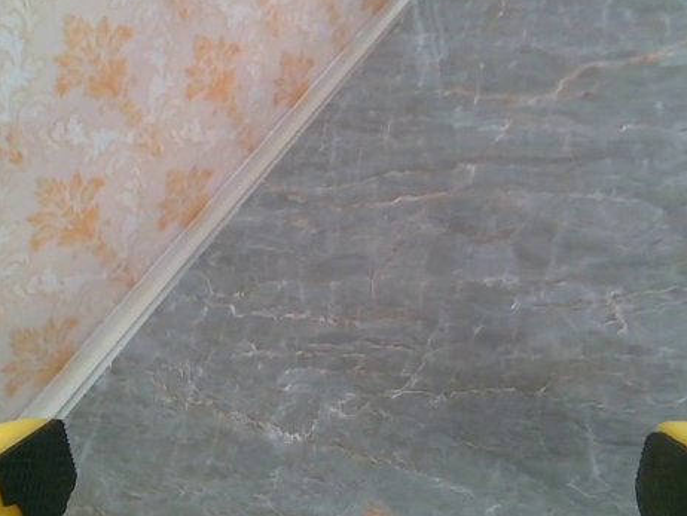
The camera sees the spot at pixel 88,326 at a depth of 15.3 in.
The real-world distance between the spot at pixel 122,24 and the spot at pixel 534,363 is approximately 11.8 in.
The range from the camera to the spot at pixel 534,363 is 10.3 in.
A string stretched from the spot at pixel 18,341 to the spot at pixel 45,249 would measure 2.3 in.
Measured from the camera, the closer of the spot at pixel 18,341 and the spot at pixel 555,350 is the spot at pixel 555,350.
